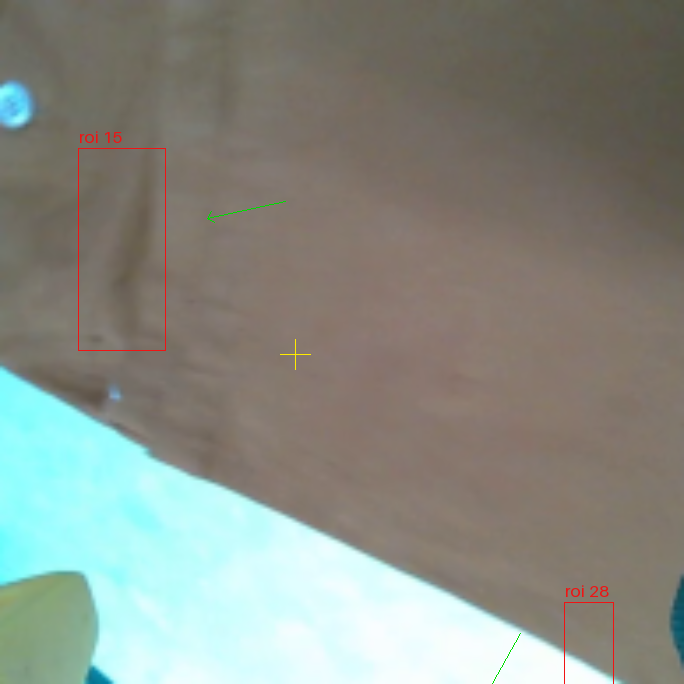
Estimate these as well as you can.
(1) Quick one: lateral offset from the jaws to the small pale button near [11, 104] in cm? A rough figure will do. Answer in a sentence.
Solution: The lateral shift required before the jaws line up with the small pale button near [11, 104] is 16 cm to the left.
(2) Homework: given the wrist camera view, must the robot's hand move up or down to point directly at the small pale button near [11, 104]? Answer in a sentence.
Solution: To face the small pale button near [11, 104] head-on, the arm should shift in its camera frame up.
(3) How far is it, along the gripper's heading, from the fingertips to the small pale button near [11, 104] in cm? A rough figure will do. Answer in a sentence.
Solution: The gripper's remaining advance to be level with the small pale button near [11, 104] is 22 cm.
